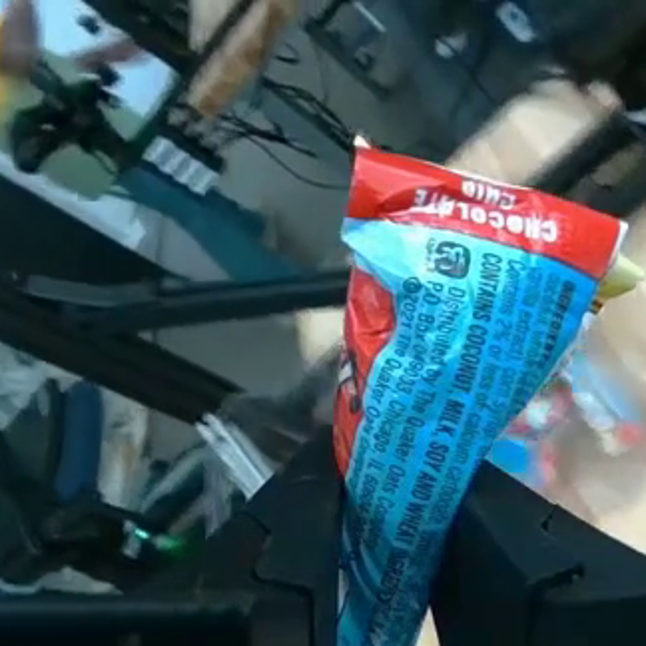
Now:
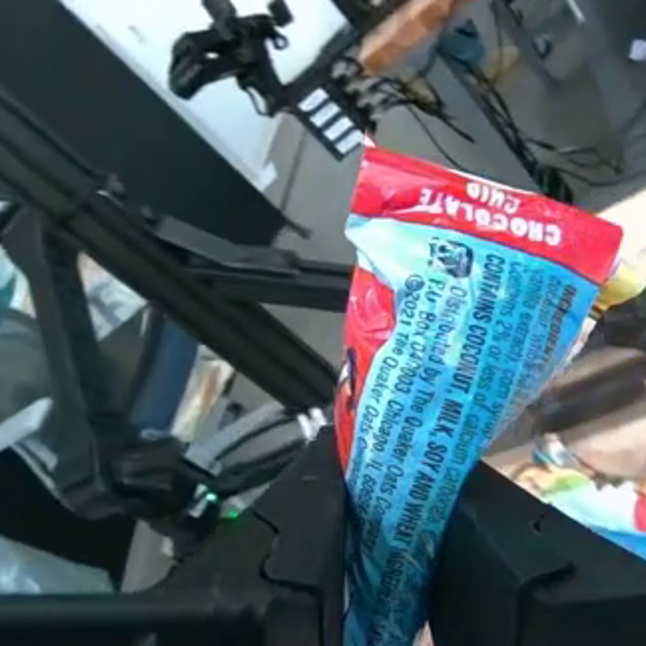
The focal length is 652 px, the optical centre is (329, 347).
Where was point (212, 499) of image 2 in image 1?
[144, 536]
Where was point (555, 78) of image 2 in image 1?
[383, 86]
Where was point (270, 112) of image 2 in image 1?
[119, 170]
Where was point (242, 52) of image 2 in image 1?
[78, 120]
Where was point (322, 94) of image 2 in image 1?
[165, 143]
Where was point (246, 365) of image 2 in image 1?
[137, 391]
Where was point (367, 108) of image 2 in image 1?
[213, 147]
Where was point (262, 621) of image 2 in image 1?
on the gripper
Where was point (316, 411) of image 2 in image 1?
[211, 418]
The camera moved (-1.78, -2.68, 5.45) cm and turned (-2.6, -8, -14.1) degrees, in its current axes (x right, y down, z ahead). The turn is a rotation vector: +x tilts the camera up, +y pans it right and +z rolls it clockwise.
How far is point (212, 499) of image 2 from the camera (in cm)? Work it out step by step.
Match in image 1: (144, 536)
Lens distortion: small
With the camera's turn undone = (144, 536) rotated by (2.6, 8, 14.1) degrees = (205, 461)
Shift in y = 461 - 499 = -38 px
Pixels from centre = 461 - 347 = 114 px
Depth = (focal length × move down - pixels from centre × move ahead) / shift = (652 × (-2.68) - 114 × 5.45) / (-38) = (-1747.36 - 621.3) / (-38) = -2368.66 / (-38) = 62.3 cm
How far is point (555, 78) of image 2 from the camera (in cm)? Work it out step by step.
Match in image 1: (383, 86)
Lens distortion: small
With the camera's turn undone = (383, 86) rotated by (2.6, 8, 14.1) degrees = (547, 77)
Shift in x = 547 - 555 = -8 px, too small to triangulate
Depth by eye ≈ 211.2 cm
